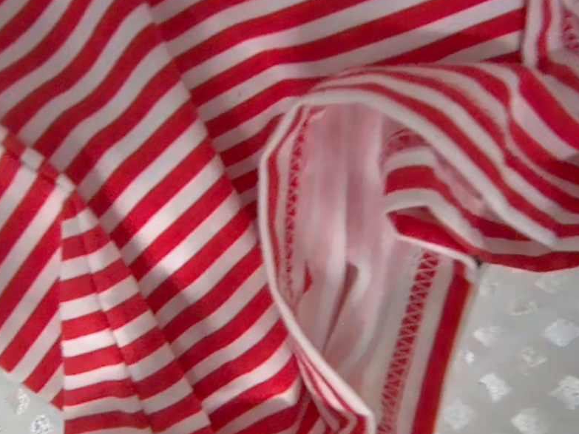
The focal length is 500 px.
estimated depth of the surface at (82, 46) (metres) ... 0.121
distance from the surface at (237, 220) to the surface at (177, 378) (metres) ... 0.040
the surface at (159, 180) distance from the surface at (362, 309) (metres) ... 0.059
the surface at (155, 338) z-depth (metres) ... 0.116
